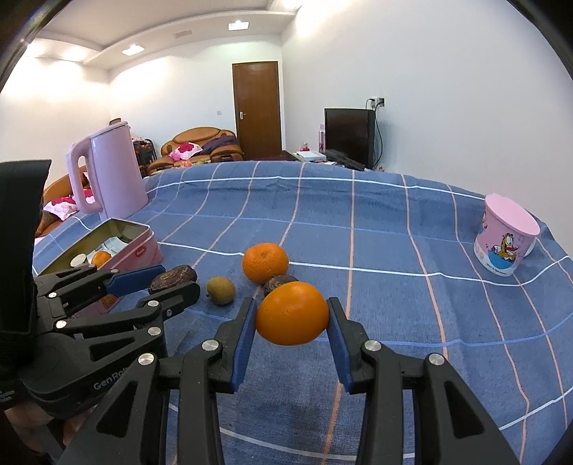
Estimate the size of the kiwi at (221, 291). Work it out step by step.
Physical span ~ 2.9 cm
Opposite edges: (213, 277), (229, 304)
Apparent span = sqrt((229 - 213)**2 + (304 - 277)**2) = 31 px
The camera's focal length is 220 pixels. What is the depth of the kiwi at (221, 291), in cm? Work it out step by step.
Depth = focal length * physical span / apparent span = 220 * 2.9 / 31 = 20.6 cm
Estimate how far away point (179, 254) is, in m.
0.269
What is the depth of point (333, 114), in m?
1.688
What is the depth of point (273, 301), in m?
0.104
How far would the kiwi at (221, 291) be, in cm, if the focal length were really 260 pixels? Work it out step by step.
Depth = focal length * physical span / apparent span = 260 * 2.9 / 31 = 24.3 cm
